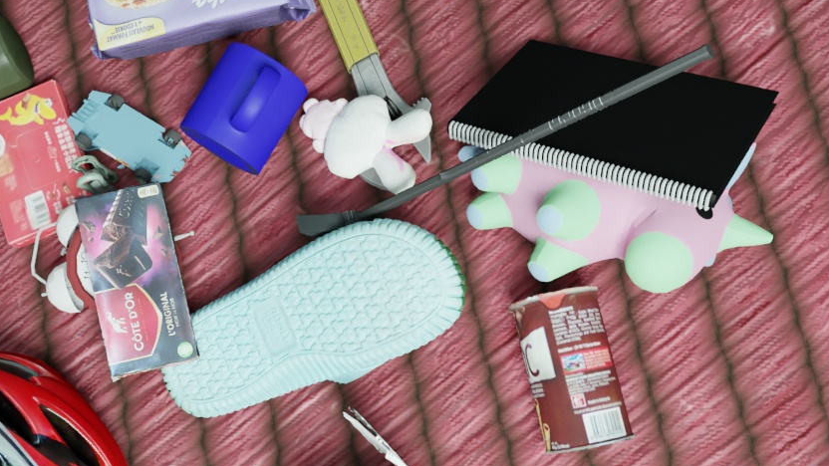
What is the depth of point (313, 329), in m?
0.720
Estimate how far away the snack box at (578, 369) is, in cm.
72.1
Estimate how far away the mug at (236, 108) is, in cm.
77.1
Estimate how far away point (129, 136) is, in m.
0.805
